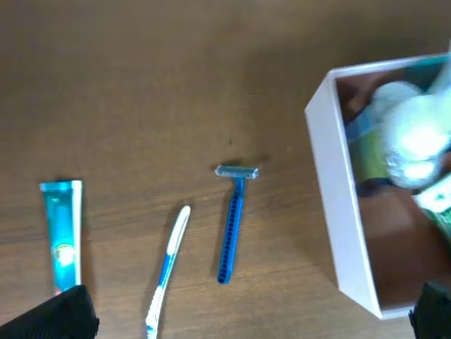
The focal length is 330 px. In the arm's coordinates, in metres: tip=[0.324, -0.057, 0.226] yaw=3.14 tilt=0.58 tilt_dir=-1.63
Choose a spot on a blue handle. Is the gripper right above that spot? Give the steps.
Blue handle: pixel (232, 230)
Spot straight below the gripper: (246, 247)
Offset right in the picture: about -0.014 m
Offset up in the picture: about 0.017 m
Picture right, in the arm's axes = (cos(yaw), sin(yaw)) = (cos(3.14), sin(3.14)) = (-1.000, 0.002)
Picture up, in the arm's axes = (-sin(yaw), cos(yaw)) = (-0.002, -1.000)
Move = offset right * picture right + offset up * picture up = -0.014 * (-1.000, 0.002) + 0.017 * (-0.002, -1.000) = (0.014, -0.017) m
Goal = tip + move = (0.324, -0.057) + (0.014, -0.017) = (0.338, -0.074) m
Length of the move = sqrt(0.014^2 + (-0.017)^2) = 0.022 m
Lined up (within 0.02 m)? 0.022 >= 0.02, so no
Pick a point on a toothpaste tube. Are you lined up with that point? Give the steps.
Toothpaste tube: pixel (62, 192)
Spot straight below the gripper: (246, 247)
Offset right in the picture: about -0.176 m
Offset up in the picture: about 0.051 m
Picture right, in the arm's axes = (cos(yaw), sin(yaw)) = (cos(3.14), sin(3.14)) = (-1.000, 0.002)
Picture up, in the arm's axes = (-sin(yaw), cos(yaw)) = (-0.002, -1.000)
Move = offset right * picture right + offset up * picture up = -0.176 * (-1.000, 0.002) + 0.051 * (-0.002, -1.000) = (0.176, -0.051) m
Goal = tip + move = (0.324, -0.057) + (0.176, -0.051) = (0.500, -0.108) m
Length of the move = sqrt(0.176^2 + (-0.051)^2) = 0.183 m
Lined up (within 0.02 m)? 0.183 >= 0.02, so no
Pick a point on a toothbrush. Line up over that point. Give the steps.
Toothbrush: pixel (172, 245)
Spot straight below the gripper: (246, 247)
Offset right in the picture: about -0.069 m
Offset up in the picture: about 0.002 m
Picture right, in the arm's axes = (cos(yaw), sin(yaw)) = (cos(3.14), sin(3.14)) = (-1.000, 0.002)
Picture up, in the arm's axes = (-sin(yaw), cos(yaw)) = (-0.002, -1.000)
Move = offset right * picture right + offset up * picture up = -0.069 * (-1.000, 0.002) + 0.002 * (-0.002, -1.000) = (0.069, -0.002) m
Goal = tip + move = (0.324, -0.057) + (0.069, -0.002) = (0.393, -0.059) m
Length of the move = sqrt(0.069^2 + (-0.002)^2) = 0.069 m
Already lined up (within 0.02 m)? 0.069 >= 0.02, so no
